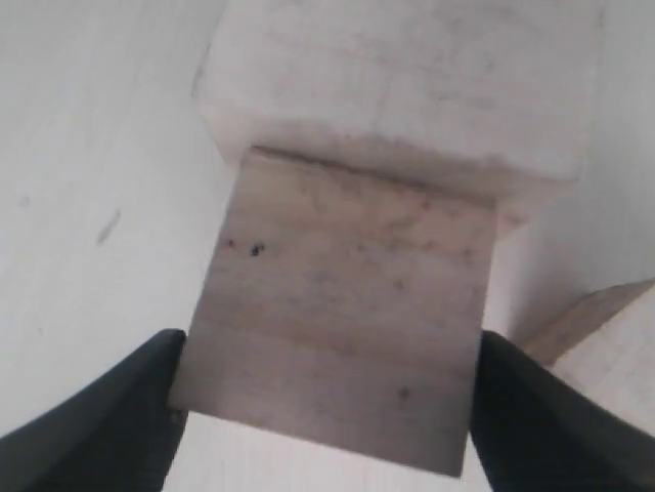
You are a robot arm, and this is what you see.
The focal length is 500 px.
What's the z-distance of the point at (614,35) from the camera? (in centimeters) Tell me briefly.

Seen from the camera, the point at (614,35) lies at a depth of 18.9 cm.

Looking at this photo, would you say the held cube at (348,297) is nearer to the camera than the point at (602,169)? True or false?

true

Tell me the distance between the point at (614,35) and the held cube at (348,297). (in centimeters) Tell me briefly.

Going straight from the point at (614,35) to the held cube at (348,297) covers 15.8 cm.

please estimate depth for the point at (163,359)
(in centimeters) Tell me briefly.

The point at (163,359) is at a depth of 10.1 cm.

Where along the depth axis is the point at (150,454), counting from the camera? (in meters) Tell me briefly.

In this image, the depth of the point at (150,454) is roughly 0.097 m.

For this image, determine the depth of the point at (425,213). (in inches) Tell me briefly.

From where the picture was taken, the point at (425,213) is about 4.3 in away.

